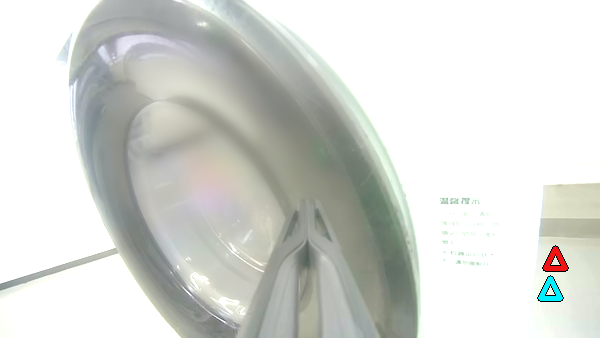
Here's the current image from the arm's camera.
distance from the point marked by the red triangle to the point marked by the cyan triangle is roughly 12.5 centimeters
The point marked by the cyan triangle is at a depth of 52.5 centimeters.
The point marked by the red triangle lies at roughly 59.3 centimeters from the camera.
